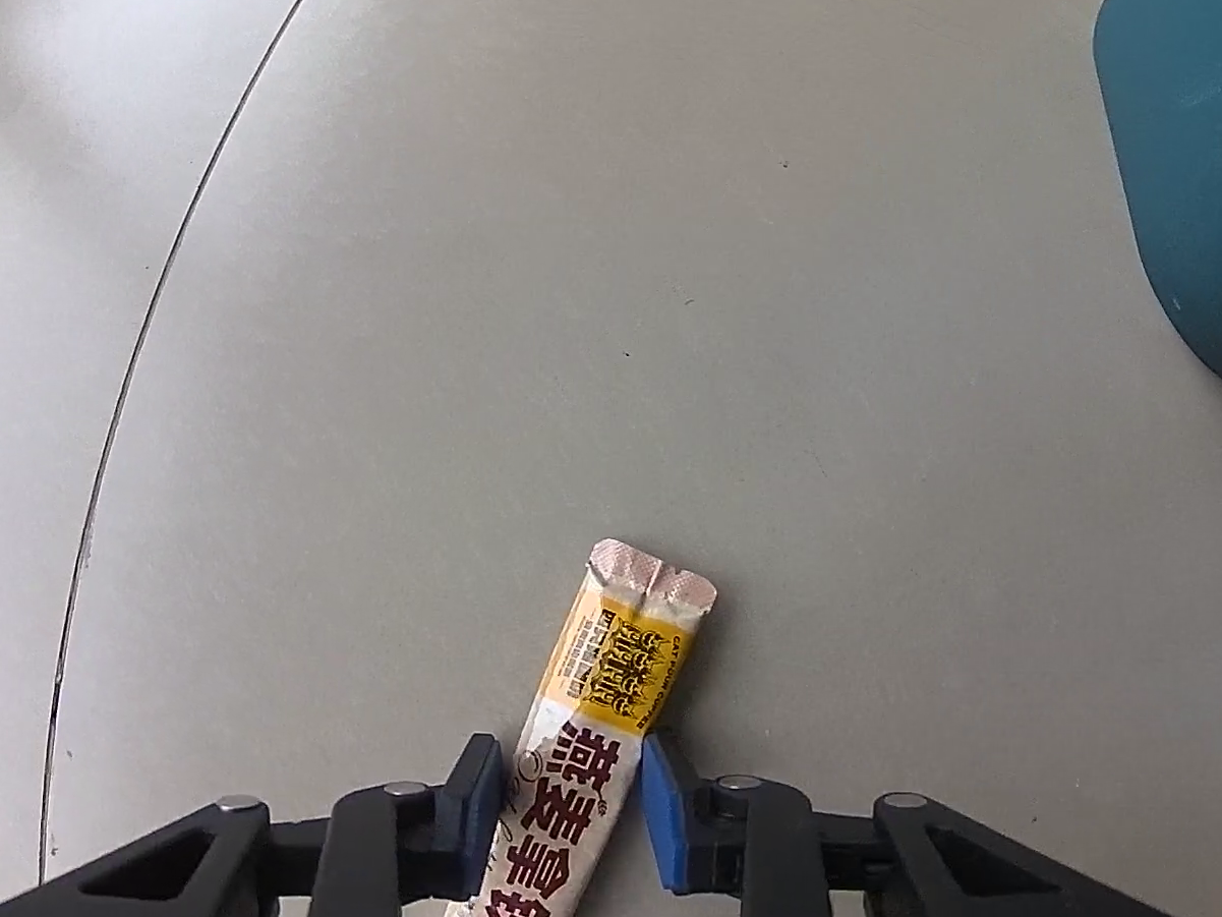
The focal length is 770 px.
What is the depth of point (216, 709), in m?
0.142
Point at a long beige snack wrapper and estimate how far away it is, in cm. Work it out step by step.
Location: (637, 614)
Edge pixels: (516, 750), (625, 795)
Size in the image = sqrt((625 - 516)**2 + (795 - 750)**2) = 118 px
Real size ~ 2.1 cm
Distance from the camera = focal length * real size / size in the image = 770 * 2.1 / 118 = 13.7 cm
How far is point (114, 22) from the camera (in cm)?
16.5
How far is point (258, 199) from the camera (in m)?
0.157
